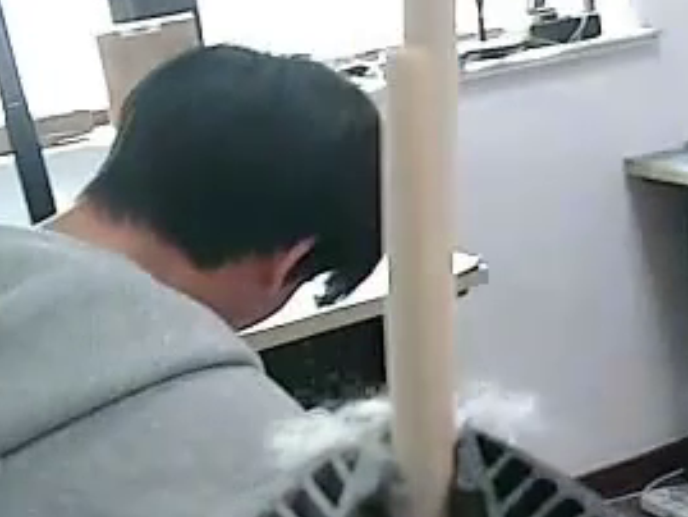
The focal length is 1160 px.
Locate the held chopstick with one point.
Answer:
(430, 3)

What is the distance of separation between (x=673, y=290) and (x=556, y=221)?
0.371 meters

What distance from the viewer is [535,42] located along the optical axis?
2.625m

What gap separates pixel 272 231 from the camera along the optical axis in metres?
0.840

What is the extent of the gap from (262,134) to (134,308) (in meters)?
0.183

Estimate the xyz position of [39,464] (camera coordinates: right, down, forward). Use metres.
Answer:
(-0.156, 0.106, 0.622)

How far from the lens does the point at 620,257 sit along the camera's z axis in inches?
107.49

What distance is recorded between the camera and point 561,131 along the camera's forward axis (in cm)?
263.4

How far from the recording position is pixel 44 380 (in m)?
0.642

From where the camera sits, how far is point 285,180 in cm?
82.8

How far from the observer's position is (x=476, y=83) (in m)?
2.556

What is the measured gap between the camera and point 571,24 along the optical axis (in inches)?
104.60

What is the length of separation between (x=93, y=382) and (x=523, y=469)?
0.550 m

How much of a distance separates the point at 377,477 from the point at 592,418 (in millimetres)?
2750

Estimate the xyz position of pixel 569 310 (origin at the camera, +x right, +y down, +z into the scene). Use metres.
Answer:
(0.531, 0.125, 2.715)
